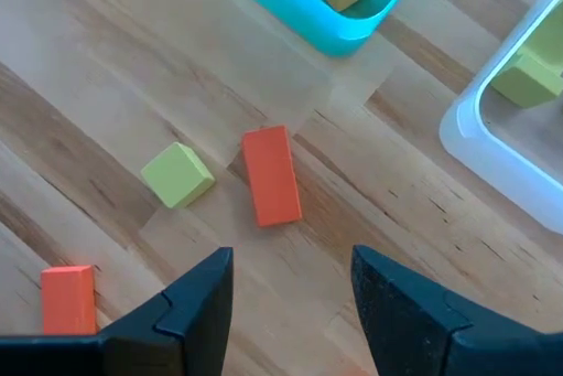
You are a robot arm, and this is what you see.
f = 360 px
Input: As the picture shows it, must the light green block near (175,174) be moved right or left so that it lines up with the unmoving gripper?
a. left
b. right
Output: b
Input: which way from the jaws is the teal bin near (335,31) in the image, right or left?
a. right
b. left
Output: a
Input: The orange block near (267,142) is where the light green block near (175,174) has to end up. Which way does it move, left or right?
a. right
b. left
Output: a
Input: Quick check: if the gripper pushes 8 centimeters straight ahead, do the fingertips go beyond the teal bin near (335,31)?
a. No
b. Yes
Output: a
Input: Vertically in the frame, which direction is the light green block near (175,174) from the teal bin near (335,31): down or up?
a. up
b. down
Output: b
